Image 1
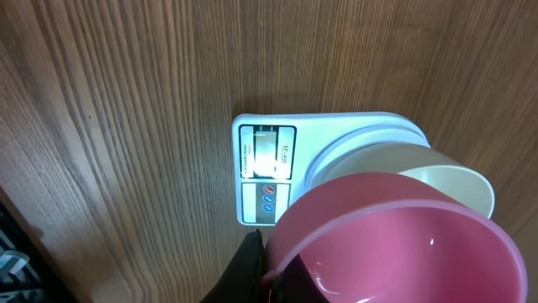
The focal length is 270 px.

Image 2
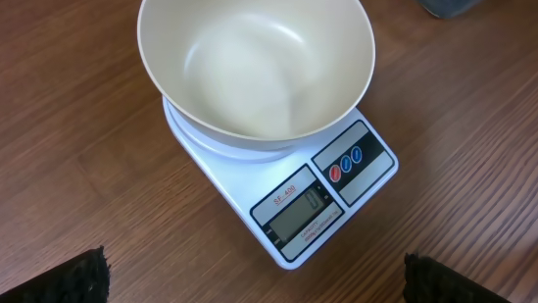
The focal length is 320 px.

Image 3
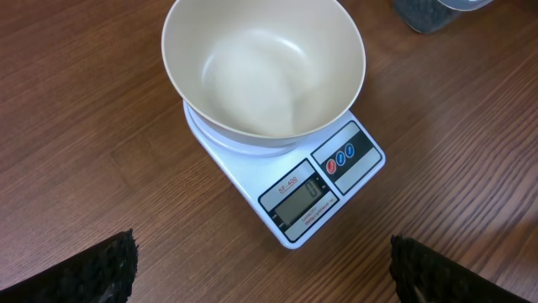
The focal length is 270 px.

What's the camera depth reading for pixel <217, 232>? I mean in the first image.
Depth: 0.370 metres.
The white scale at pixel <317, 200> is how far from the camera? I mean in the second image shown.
Its depth is about 0.278 metres.
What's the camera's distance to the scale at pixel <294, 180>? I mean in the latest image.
Somewhere near 0.275 metres.
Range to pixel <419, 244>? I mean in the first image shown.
Somewhere near 0.095 metres.
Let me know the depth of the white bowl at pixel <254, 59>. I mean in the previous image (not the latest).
Roughly 0.285 metres from the viewpoint.
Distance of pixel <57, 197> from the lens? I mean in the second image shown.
0.261 metres.
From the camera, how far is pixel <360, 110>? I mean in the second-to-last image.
Looks like 0.338 metres.
